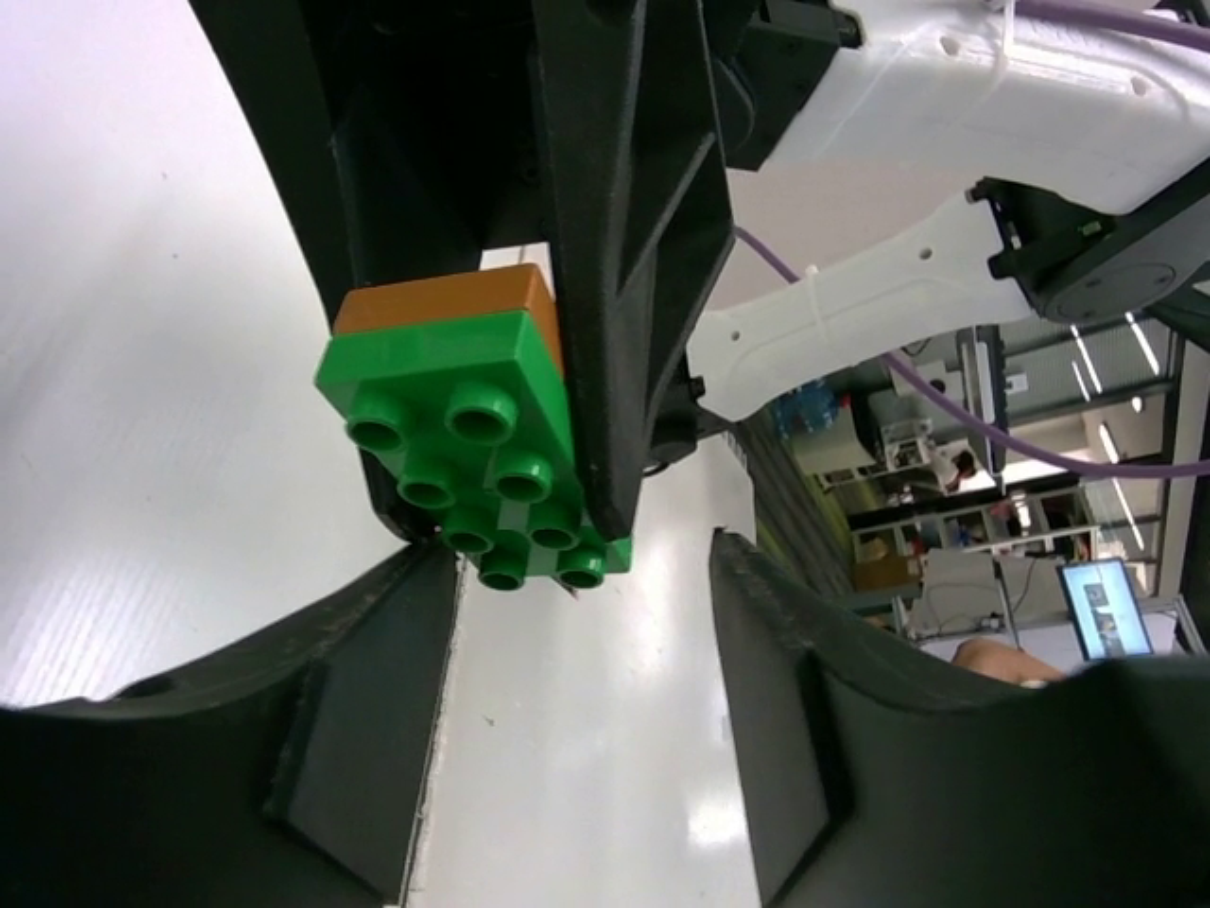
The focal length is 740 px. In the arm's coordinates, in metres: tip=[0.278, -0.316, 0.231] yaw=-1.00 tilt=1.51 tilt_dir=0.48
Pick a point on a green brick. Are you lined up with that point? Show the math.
Green brick: pixel (473, 436)
Going straight down, the gripper lands at: (17, 708)
Error right in the picture ≈ -0.049 m (as if seen from straight overhead; perspective puts the point's pixel right of the landing spot)
Error up in the picture ≈ -0.008 m (as if seen from straight overhead; perspective puts the point's pixel above the landing spot)
Picture right, in the arm's axes = (cos(yaw), sin(yaw)) = (cos(-1.00), sin(-1.00)) = (0.540, -0.841)
Picture up, in the arm's axes = (-sin(yaw), cos(yaw)) = (0.841, 0.540)
Move = error right * picture right + error up * picture up = -0.049 * (0.540, -0.841) + (-0.008) * (0.841, 0.540) = (-0.033, 0.037) m
New position = tip + move = (0.278, -0.316) + (-0.033, 0.037) = (0.245, -0.279) m
Length of the move = sqrt((-0.033)^2 + 0.037^2) = 0.050 m
Lined up (within 0.02 m)? 0.050 >= 0.02, so no
